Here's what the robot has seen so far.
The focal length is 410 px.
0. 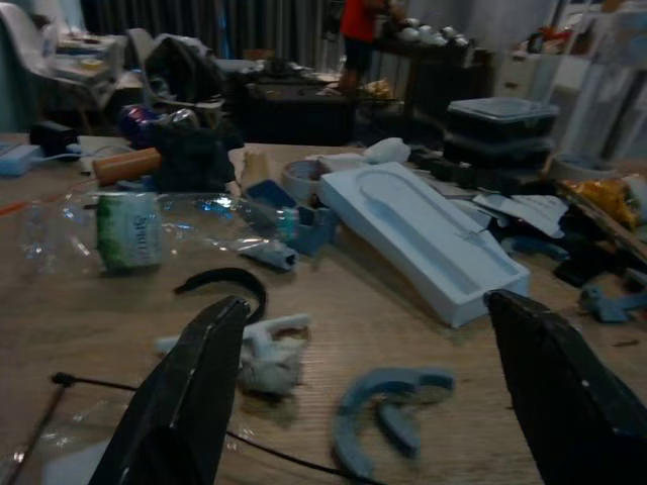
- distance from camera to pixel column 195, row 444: 0.071 m
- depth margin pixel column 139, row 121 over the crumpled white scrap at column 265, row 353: 0.325 m
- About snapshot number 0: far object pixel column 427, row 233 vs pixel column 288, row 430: pixel column 427, row 233
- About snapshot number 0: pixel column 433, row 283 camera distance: 0.322 m
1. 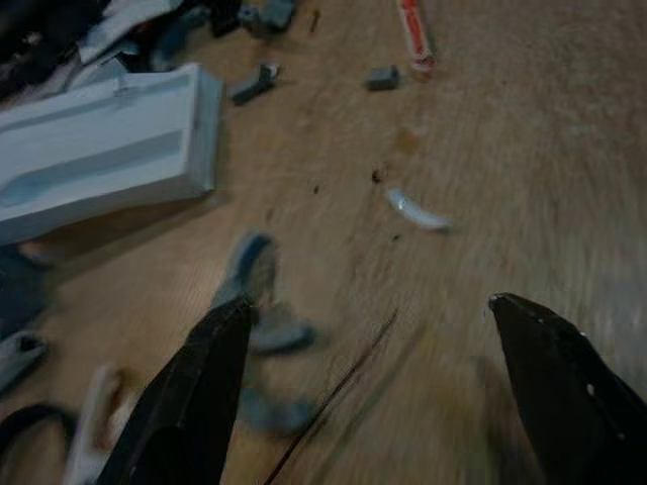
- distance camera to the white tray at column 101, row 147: 0.247 m
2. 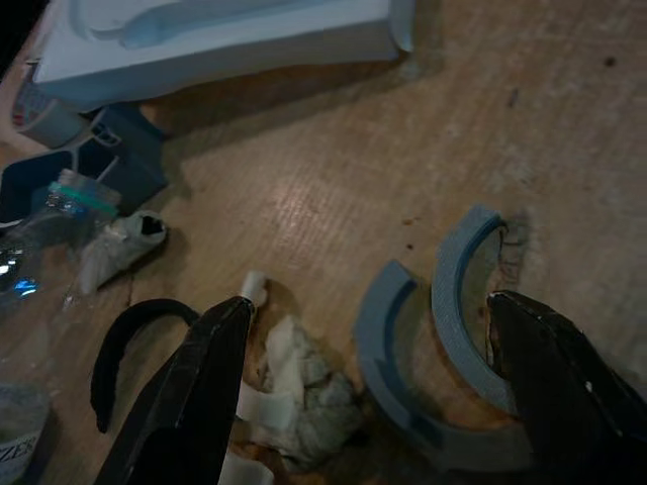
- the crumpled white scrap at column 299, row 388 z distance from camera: 0.116 m
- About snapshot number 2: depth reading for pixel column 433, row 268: 0.127 m
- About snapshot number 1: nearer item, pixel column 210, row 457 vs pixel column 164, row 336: pixel column 210, row 457
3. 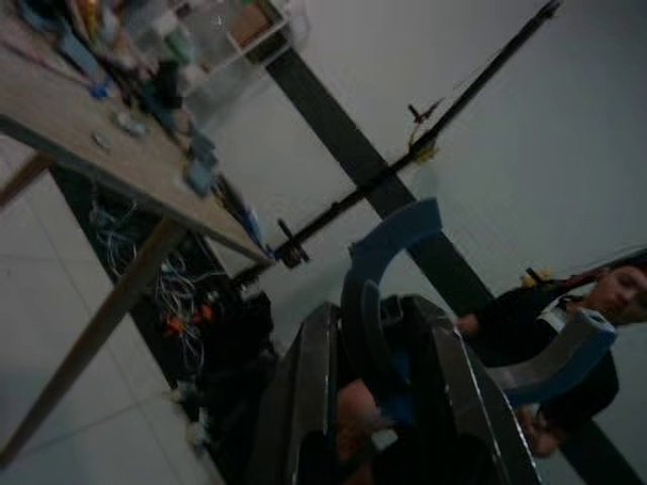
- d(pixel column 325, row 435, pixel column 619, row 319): 1.477 m
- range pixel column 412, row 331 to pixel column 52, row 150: 0.399 m
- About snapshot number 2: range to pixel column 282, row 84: 0.178 m
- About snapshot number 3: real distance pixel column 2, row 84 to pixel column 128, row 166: 0.144 m
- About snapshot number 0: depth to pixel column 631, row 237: 0.403 m
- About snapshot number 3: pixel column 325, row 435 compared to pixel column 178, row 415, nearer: pixel column 325, row 435
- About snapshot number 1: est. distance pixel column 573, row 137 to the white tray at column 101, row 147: 0.251 m
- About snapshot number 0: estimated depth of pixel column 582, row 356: 0.074 m
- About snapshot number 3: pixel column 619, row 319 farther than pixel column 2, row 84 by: 0.876 m
